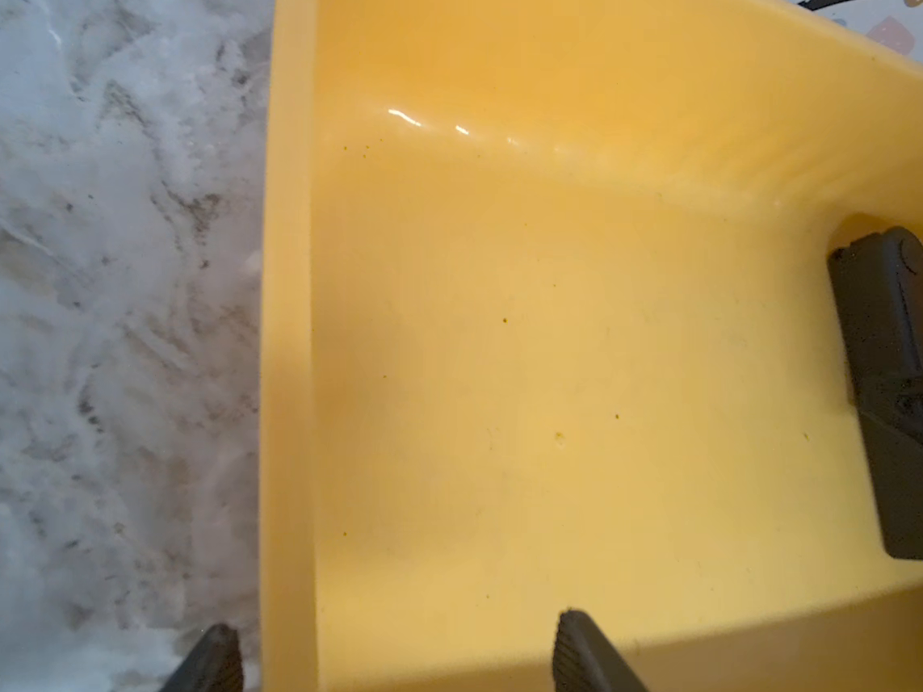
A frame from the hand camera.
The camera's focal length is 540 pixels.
Query: Find: distance between gripper tips and the black pruning pliers @ column 896, row 374. I need it in inches.
Result: 9.6
